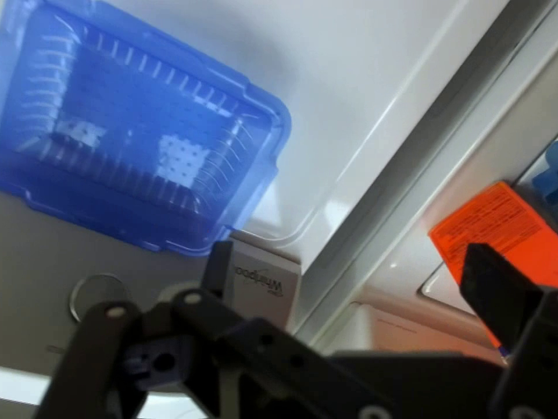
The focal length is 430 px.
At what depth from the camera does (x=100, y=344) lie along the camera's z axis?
9.4cm

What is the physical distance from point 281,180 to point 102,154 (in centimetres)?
18.2

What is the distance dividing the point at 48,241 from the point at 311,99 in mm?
277

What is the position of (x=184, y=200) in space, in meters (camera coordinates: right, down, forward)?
(-0.100, -0.009, 0.446)

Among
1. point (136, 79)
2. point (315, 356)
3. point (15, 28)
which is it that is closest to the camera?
point (315, 356)

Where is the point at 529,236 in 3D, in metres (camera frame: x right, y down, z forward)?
(0.239, 0.026, 0.415)

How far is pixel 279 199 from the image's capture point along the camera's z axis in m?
0.47

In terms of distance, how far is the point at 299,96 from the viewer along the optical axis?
41.1cm

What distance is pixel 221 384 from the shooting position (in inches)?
3.81

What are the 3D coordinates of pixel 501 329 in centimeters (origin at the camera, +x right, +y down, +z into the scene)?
(6.9, 3.7, 13.5)

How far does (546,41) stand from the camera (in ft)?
1.36

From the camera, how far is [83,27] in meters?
0.33

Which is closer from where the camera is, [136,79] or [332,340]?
[136,79]

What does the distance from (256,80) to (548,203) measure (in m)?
0.34

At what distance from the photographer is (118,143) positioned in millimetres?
410

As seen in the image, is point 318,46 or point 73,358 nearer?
point 73,358

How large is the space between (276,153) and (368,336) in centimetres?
25.7

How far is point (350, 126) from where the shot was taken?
17.01 inches

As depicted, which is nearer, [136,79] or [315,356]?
[315,356]

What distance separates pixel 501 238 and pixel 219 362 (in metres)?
0.41

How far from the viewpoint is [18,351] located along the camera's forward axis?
0.34 meters

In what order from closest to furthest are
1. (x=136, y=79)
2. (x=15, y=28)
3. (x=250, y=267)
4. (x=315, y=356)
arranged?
(x=315, y=356)
(x=15, y=28)
(x=136, y=79)
(x=250, y=267)
